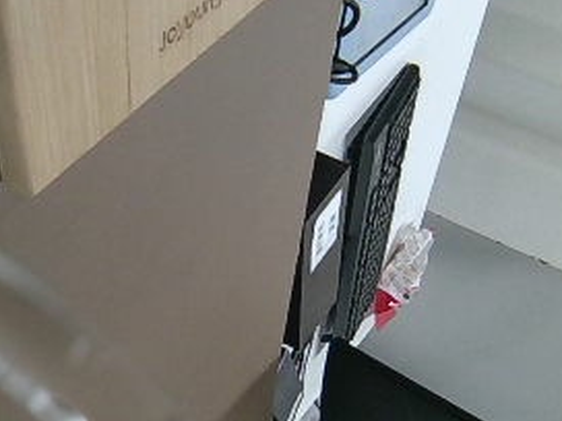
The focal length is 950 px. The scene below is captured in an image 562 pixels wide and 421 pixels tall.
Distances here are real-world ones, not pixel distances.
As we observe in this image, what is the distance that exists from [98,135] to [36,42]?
67mm

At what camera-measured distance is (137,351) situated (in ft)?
1.867

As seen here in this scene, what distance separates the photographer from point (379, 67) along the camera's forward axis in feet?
3.485

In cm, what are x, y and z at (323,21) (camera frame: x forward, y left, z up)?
(59.9, -2.4, 11.2)

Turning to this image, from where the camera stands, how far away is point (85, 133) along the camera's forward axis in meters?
0.384

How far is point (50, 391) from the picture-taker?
459mm

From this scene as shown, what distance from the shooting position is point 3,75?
13.03 inches

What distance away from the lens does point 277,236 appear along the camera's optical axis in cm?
70.3

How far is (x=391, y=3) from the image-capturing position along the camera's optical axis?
3.007ft

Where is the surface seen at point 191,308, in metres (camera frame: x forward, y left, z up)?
(0.612, 0.057, -0.063)

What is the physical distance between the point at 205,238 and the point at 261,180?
63 mm

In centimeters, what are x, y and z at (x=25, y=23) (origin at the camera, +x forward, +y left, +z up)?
(32.3, 8.6, 6.4)

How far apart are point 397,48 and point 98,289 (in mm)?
677

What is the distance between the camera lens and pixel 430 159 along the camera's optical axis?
4.937ft

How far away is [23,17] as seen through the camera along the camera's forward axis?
0.321 metres
